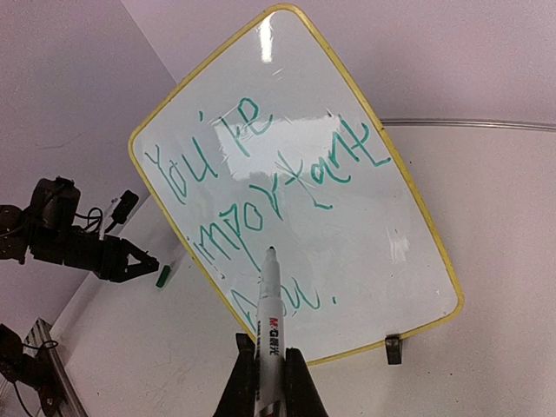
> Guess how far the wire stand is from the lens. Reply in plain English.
No wire stand in view, so I can't say.
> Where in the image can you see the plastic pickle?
I don't see the plastic pickle anywhere in the frame.
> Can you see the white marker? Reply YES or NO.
YES
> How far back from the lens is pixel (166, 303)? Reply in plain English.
From the lens, pixel (166, 303) is about 0.460 m away.
